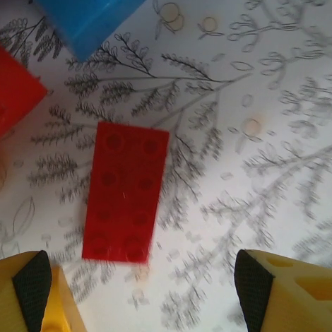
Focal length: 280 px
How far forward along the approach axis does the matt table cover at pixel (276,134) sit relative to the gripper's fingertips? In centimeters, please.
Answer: 6.6 cm.
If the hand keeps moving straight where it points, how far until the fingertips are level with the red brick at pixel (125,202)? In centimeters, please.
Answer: 3.2 cm.
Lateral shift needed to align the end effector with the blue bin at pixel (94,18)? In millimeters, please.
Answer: 14 mm to the left.
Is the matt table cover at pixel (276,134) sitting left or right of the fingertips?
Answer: Right.
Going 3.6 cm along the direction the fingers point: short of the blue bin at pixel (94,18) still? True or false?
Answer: False.
